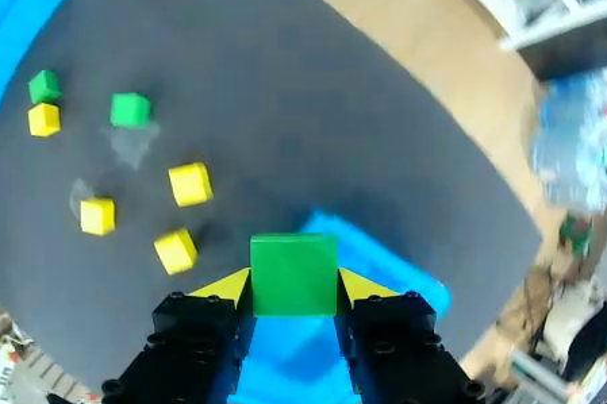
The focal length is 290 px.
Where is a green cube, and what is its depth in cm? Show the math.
Location: (294, 274)
Edge pixels: (250, 275), (337, 275)
Size in the image = 337 − 250 = 87 px
Physical size ≈ 3.3 cm
Depth = focal length × physical size / size in the image = 290 × 3.3 / 87 = 11.0 cm
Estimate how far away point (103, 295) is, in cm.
26.6
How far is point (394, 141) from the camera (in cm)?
29.8
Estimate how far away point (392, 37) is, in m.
1.020
